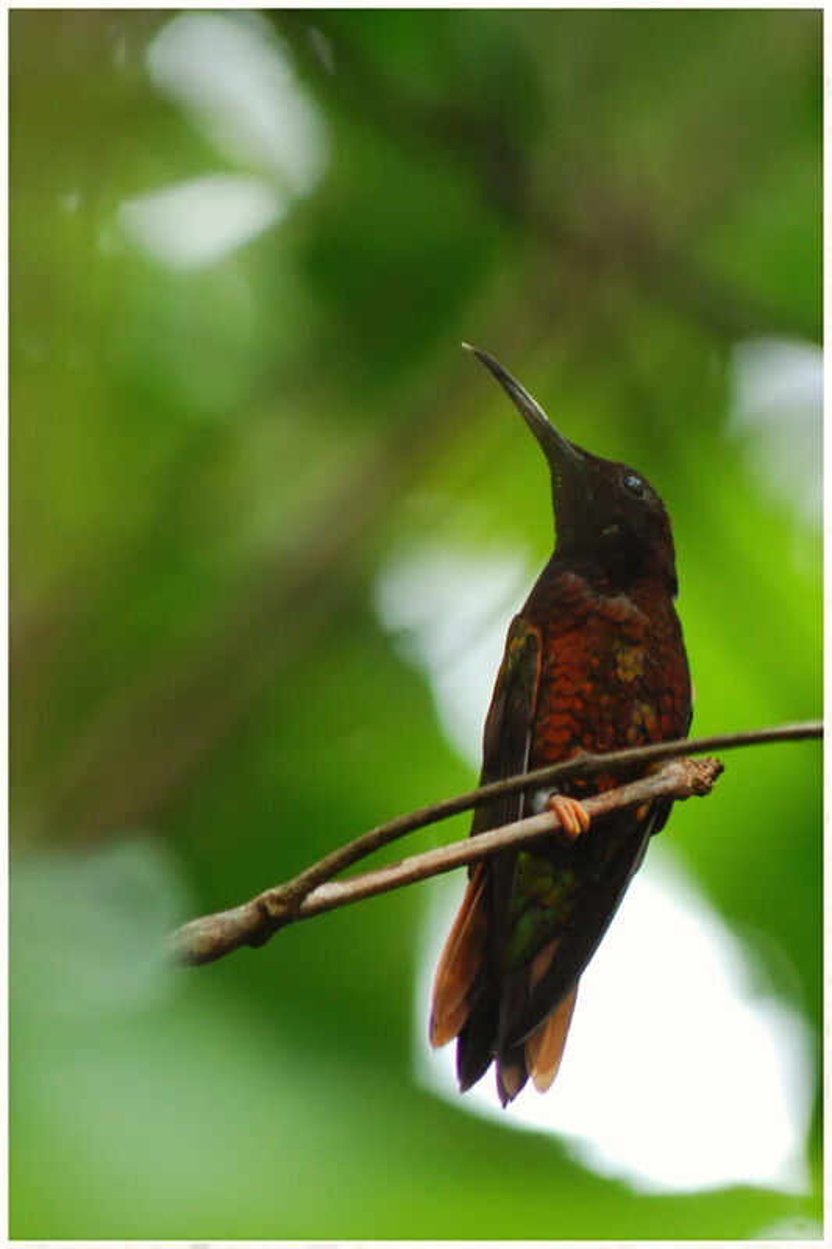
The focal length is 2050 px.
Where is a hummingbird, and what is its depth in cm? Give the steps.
Position in the image: (554, 718)
Edge pixels: (504, 1099), (617, 462)
Size in the image = √((617 - 504)² + (1099 - 462)²) = 647 px
Real size ≈ 10.9 cm
Depth = focal length × real size / size in the image = 2050 × 10.9 / 647 = 34.5 cm
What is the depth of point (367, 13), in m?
0.338
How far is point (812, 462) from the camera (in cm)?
35.2
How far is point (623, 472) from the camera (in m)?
0.337
